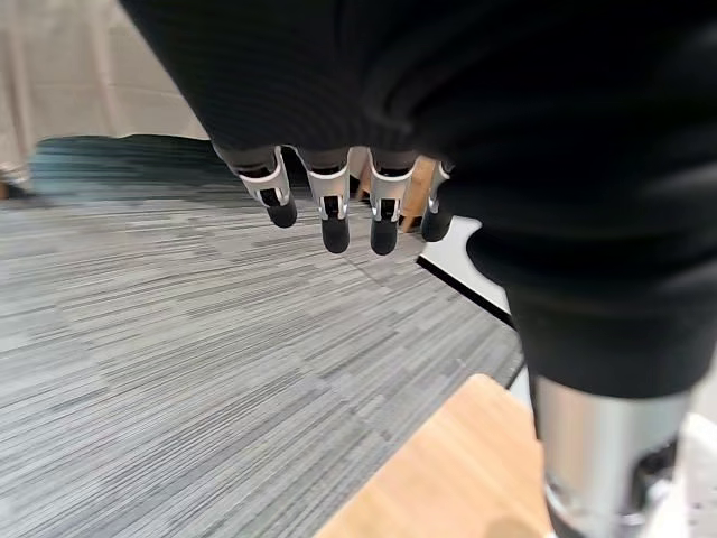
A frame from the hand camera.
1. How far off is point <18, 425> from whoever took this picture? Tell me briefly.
Looking through the camera, point <18, 425> is about 57.1 centimetres away.
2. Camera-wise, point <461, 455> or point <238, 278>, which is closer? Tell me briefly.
Of point <461, 455> and point <238, 278>, the camera is closer to point <461, 455>.
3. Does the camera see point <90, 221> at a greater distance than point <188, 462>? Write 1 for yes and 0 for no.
1
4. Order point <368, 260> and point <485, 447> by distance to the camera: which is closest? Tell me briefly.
Between point <368, 260> and point <485, 447>, the one closer to the camera is point <485, 447>.
